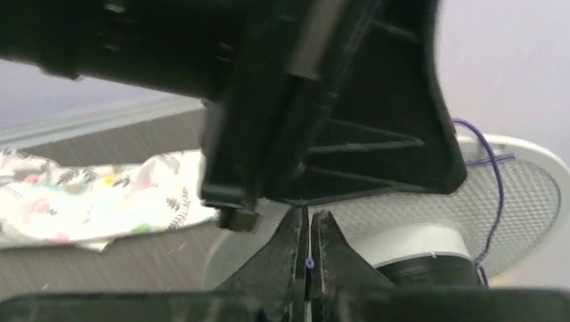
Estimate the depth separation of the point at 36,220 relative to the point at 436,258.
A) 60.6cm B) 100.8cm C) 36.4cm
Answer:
C) 36.4cm
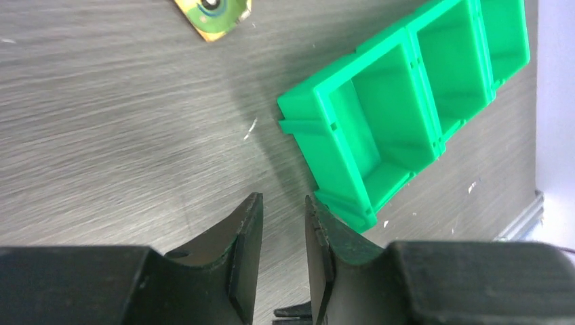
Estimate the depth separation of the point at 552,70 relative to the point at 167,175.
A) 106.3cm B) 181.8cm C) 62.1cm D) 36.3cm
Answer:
D) 36.3cm
